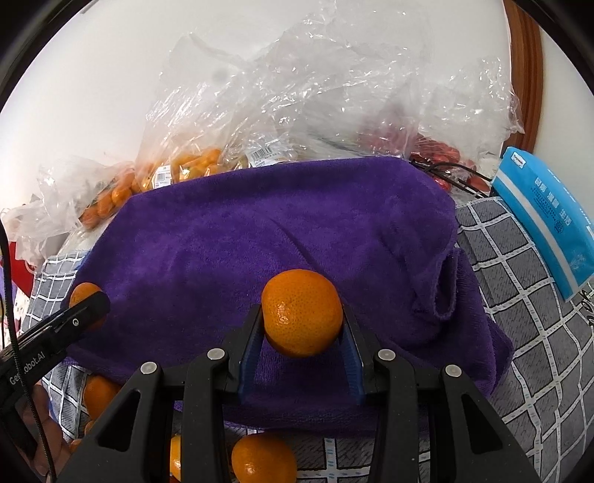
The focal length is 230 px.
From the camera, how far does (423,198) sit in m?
0.157

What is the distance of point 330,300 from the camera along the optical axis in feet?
0.331

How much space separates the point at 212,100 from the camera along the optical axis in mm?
238

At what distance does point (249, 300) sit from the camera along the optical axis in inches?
5.94

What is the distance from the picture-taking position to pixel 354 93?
0.170 metres

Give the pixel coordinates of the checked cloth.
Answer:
(526, 327)

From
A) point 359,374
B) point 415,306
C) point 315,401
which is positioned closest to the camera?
point 359,374

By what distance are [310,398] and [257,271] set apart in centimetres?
9.7

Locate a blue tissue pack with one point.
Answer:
(546,219)

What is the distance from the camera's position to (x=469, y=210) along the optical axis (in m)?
0.174

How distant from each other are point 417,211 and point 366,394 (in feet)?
0.446

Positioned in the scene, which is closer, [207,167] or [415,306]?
[415,306]

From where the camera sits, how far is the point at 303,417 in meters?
0.074

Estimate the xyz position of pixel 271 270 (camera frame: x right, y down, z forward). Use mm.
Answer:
(-22, 12, 165)

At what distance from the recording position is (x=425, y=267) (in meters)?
0.122

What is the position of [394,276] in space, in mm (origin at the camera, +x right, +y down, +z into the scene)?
(62, 16, 144)

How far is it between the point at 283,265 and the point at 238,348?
0.092m

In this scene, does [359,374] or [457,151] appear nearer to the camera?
[359,374]

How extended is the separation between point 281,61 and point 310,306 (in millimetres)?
236
